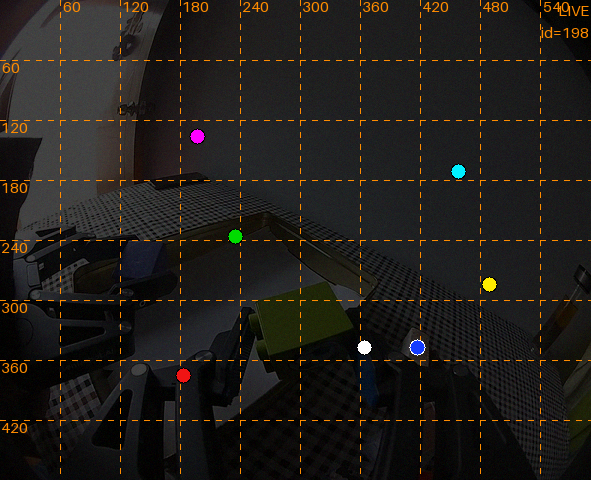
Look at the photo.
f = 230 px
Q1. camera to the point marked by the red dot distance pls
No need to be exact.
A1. 6 centimeters

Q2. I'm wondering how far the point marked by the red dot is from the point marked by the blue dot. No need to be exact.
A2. 19 centimeters

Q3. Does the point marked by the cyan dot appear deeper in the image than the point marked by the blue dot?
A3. yep

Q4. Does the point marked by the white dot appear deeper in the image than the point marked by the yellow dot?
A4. nope

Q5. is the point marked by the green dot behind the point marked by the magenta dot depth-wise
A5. nope

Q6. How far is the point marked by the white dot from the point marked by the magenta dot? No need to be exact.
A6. 63 centimeters

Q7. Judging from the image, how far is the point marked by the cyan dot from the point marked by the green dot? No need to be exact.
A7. 36 centimeters

